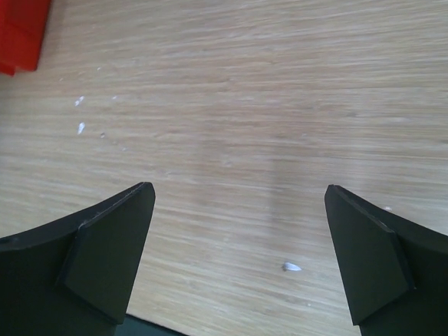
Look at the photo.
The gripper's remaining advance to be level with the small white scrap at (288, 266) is 2.2 centimetres.
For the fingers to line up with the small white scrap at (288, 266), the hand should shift 4.7 centimetres right.
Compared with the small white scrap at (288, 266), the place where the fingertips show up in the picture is higher.
